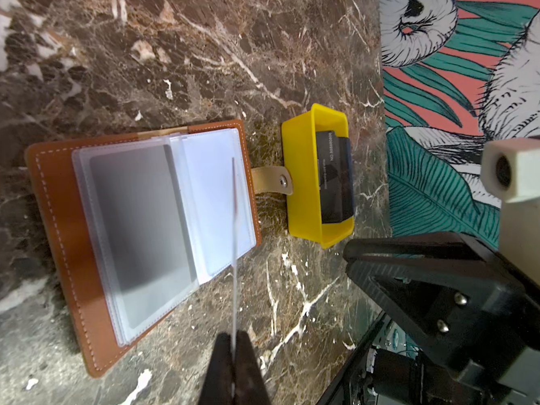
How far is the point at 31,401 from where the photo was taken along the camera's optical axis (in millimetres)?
113

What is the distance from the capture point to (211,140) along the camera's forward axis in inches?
7.71

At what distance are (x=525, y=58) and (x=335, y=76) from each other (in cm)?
44.2

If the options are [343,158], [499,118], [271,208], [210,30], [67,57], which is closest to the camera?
[67,57]

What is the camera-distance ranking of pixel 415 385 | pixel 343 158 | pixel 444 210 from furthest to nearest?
1. pixel 444 210
2. pixel 415 385
3. pixel 343 158

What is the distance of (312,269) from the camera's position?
1.140 ft

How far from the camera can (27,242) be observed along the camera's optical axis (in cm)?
11.1

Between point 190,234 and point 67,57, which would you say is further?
point 190,234

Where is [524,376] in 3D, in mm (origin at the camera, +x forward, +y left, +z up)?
(173, -134, -87)

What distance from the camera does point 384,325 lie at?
0.566m

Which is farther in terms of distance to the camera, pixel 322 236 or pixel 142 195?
pixel 322 236

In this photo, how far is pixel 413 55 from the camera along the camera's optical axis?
0.697 metres

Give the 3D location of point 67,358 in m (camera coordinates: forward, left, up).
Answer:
(0.126, 0.101, -0.073)

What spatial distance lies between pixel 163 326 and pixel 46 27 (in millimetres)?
169

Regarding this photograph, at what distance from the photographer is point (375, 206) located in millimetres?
576

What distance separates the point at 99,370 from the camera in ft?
0.409

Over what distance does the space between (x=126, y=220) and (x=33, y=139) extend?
55 millimetres

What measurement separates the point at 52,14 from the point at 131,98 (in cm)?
5.1

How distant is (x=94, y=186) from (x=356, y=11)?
1.838 feet

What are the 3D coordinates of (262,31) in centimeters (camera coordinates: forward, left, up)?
(26.7, 0.9, 16.0)

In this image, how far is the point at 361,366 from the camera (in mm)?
456

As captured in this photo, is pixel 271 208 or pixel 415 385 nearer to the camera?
pixel 271 208
